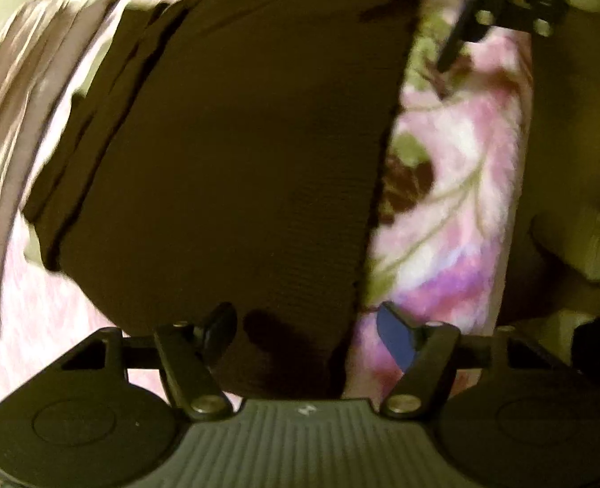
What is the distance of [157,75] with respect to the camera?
319 mm

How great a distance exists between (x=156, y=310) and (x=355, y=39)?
0.772 feet

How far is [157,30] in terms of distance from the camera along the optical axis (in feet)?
1.143

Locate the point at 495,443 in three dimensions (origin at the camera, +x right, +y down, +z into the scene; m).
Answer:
(0.036, 0.038, 0.046)

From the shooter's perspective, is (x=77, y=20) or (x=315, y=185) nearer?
(x=315, y=185)

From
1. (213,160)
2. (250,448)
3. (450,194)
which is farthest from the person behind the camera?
(213,160)

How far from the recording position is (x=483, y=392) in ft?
0.198

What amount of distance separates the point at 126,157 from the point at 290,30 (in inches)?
7.88

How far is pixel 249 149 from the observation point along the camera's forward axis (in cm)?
21.6

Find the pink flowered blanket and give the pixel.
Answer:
[445, 222]

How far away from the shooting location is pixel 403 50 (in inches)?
7.14

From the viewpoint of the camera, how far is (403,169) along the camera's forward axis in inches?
6.57

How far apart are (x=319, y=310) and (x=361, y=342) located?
0.027 metres

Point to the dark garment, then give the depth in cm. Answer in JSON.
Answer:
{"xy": [244, 160], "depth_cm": 21.6}

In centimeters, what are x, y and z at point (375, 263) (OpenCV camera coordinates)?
(3.8, 1.0, 16.5)

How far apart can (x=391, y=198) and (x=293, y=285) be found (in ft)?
0.226

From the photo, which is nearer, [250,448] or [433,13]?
[250,448]

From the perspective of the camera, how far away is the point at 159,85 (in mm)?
307

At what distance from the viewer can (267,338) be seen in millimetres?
178
